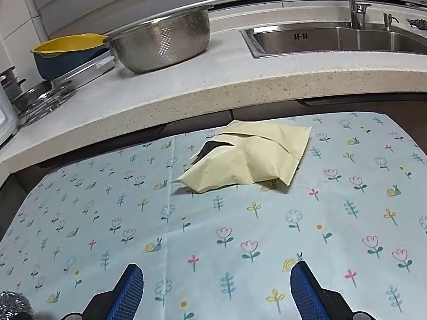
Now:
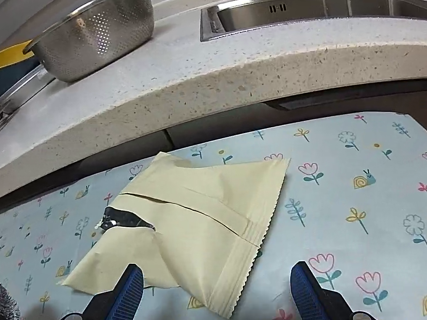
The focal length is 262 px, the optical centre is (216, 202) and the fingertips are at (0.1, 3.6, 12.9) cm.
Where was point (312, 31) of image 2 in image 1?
[327, 59]
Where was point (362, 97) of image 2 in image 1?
[356, 102]
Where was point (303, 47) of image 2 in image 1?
[322, 69]
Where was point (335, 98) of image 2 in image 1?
[339, 101]
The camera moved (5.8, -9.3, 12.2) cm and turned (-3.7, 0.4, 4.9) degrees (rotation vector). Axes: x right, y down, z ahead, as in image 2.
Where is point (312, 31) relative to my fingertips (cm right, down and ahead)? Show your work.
Match in image 1: (327, 59)
Lens distortion: too large to triangulate
Depth by eye ≈ 21.4 cm
Right of the camera ≈ 9.9 cm
Down from the camera ≈ -17.7 cm
Offset = (right, down, depth) − fingertips = (9.9, -17.7, 21.4) − (0.1, 3.6, 12.9) = (9.8, -21.3, 8.5) cm
Would closing now pinch that exact spot? no
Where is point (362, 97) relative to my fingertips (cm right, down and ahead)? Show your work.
Match in image 1: (356, 102)
Lens distortion: too large to triangulate
Depth by eye ≈ 21.4 cm
Right of the camera ≈ 14.3 cm
Down from the camera ≈ -10.4 cm
Offset = (right, down, depth) − fingertips = (14.3, -10.4, 21.4) − (0.1, 3.6, 12.9) = (14.2, -14.0, 8.5) cm
Would closing now pinch that exact spot? no
